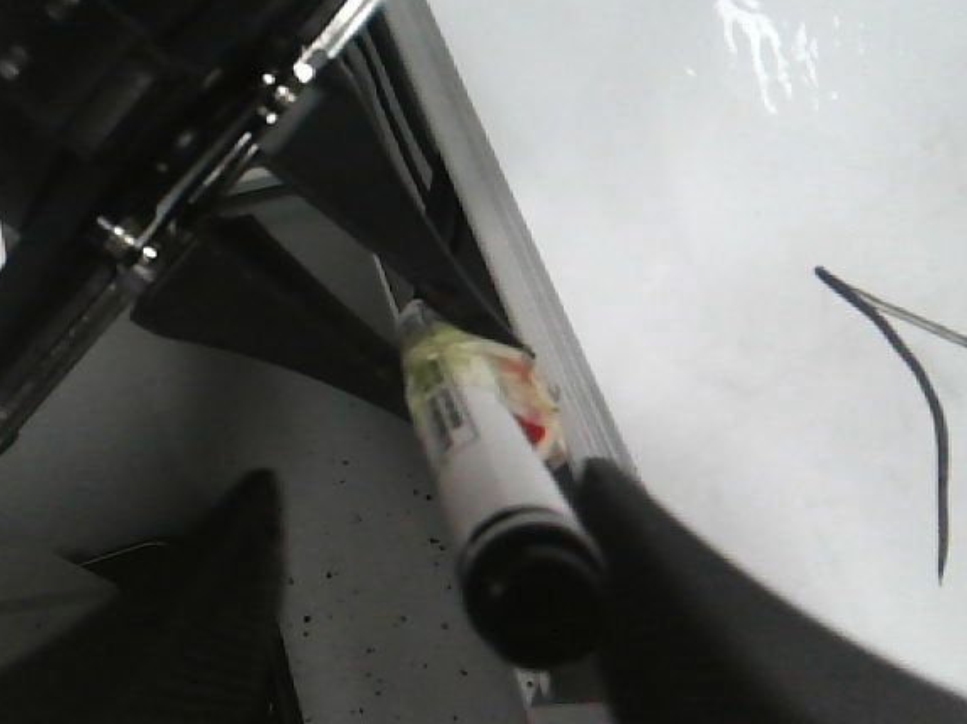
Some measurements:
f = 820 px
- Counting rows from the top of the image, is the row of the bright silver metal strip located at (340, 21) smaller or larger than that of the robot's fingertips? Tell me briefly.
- The row number is smaller for the bright silver metal strip located at (340, 21).
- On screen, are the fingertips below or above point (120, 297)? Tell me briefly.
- The fingertips appear below point (120, 297) in the frame.
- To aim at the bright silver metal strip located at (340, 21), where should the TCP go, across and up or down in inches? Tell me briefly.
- Correction is 0.7 inches left and 2.6 inches up.
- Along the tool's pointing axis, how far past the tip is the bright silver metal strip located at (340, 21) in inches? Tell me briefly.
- 2.3 inches more.
